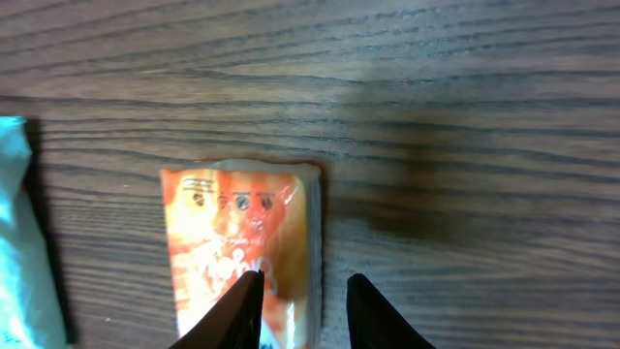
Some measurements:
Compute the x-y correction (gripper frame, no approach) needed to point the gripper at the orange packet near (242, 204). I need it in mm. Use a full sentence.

The alignment correction needed for the orange packet near (242, 204) in the gripper's frame is 20 millimeters to the left and 22 millimeters up.

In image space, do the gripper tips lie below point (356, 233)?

Yes.

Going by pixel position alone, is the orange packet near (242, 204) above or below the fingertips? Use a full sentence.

The orange packet near (242, 204) appears above the fingertips in the camera image.

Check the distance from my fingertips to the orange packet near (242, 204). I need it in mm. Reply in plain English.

Straight-line range from the fingertips to the orange packet near (242, 204): 32 millimeters.

